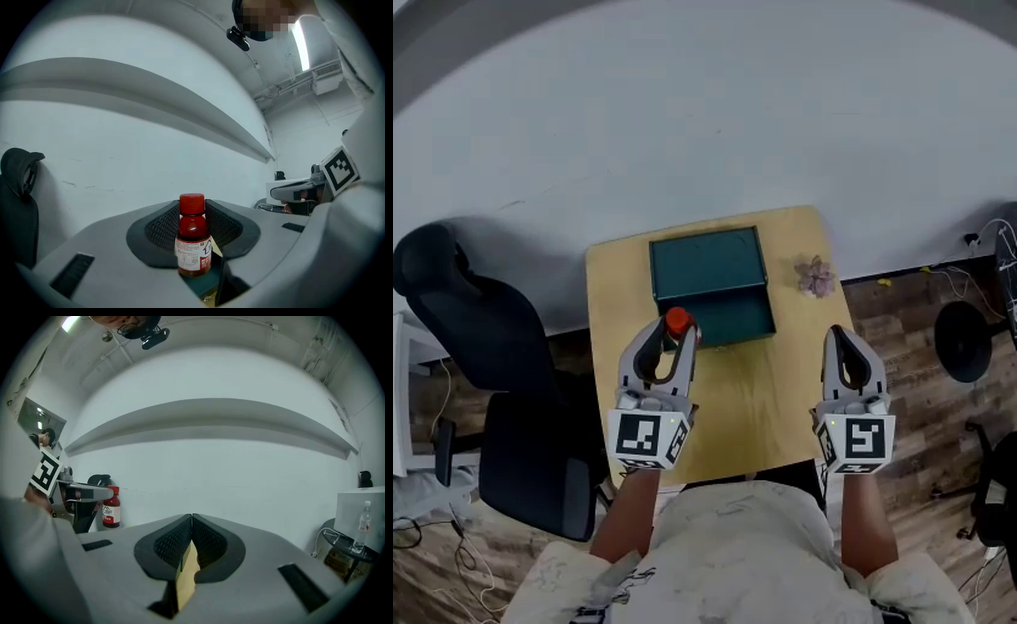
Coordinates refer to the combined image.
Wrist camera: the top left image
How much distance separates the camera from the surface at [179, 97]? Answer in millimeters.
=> I'd estimate 459mm.
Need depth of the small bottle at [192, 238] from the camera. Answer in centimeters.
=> Approximately 8.9cm.
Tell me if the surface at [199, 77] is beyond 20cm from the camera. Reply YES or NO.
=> YES.
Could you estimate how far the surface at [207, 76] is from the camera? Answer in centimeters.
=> Somewhere near 58.1cm.
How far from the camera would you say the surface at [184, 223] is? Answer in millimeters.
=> Depth: 98mm.
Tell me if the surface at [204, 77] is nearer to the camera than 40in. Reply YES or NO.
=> YES.
